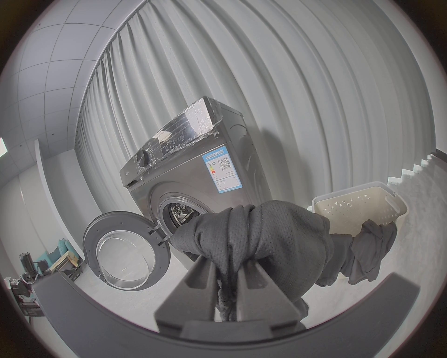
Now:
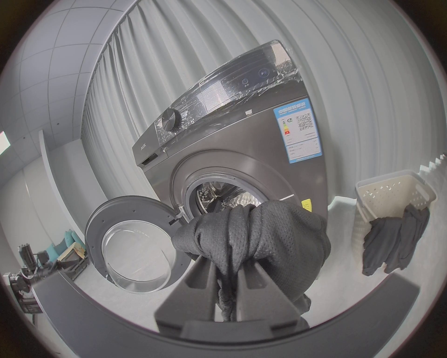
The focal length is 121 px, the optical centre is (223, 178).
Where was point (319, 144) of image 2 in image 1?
[238, 179]
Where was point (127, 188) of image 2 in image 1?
[118, 200]
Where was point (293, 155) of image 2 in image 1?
[221, 188]
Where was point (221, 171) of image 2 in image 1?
[179, 196]
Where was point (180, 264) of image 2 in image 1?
[159, 267]
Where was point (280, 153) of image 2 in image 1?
[211, 186]
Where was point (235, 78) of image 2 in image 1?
[177, 133]
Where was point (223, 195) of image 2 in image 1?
hidden
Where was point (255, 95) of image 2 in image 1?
[189, 146]
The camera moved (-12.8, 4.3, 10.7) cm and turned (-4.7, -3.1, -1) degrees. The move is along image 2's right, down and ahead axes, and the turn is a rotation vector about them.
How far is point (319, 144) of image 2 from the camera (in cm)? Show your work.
Same point in image 1: (238, 179)
Lens distortion: too large to triangulate
Depth ≈ 18.8 cm
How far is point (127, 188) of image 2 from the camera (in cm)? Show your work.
Same point in image 1: (118, 200)
Lens distortion: too large to triangulate
Depth ≈ 171.5 cm
